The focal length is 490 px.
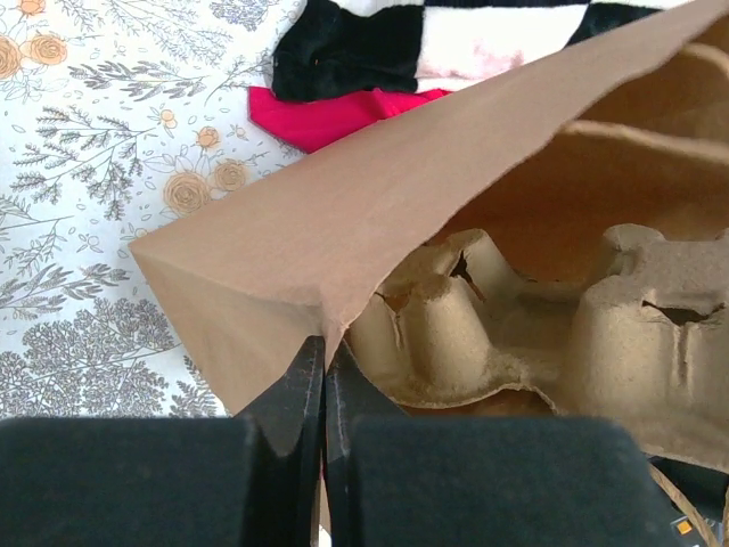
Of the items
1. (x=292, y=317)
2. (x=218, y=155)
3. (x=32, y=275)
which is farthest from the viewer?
(x=218, y=155)

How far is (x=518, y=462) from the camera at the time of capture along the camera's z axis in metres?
0.033

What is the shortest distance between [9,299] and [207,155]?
0.195 m

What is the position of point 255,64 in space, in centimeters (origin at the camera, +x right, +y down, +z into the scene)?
(-10.3, -19.6, 45.5)

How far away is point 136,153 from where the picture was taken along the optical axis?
403 mm

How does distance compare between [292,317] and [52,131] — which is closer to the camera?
[292,317]

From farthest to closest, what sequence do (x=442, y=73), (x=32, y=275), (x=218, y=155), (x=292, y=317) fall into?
1. (x=442, y=73)
2. (x=218, y=155)
3. (x=32, y=275)
4. (x=292, y=317)

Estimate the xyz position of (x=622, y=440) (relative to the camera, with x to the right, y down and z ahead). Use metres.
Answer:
(0.017, 0.011, 0.034)

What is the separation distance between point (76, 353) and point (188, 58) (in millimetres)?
272

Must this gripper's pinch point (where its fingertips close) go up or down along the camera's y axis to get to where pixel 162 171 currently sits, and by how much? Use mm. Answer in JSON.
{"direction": "up", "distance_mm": 108}

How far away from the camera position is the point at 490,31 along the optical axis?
1.418 feet

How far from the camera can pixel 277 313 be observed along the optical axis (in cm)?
14.6

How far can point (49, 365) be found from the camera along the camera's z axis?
0.358m

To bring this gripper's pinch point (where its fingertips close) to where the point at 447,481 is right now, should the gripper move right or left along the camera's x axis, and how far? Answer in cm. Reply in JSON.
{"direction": "right", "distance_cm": 1.7}

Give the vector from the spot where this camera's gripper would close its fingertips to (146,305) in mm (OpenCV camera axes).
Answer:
(-168, 6, 241)

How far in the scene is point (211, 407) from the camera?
401 millimetres

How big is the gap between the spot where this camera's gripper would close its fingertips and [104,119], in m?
0.357

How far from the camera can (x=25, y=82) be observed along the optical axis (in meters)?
0.377

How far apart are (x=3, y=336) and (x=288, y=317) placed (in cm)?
32.7

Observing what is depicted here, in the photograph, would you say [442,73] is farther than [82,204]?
Yes

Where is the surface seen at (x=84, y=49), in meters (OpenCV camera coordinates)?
(-0.236, -0.189, 0.398)

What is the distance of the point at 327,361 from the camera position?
0.389 feet

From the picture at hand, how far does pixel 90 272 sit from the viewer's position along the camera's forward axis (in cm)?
37.8

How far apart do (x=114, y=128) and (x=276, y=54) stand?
160mm

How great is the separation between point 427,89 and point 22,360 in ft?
1.412

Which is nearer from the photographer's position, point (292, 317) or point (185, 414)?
point (292, 317)

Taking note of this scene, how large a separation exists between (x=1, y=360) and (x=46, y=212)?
11.8 cm
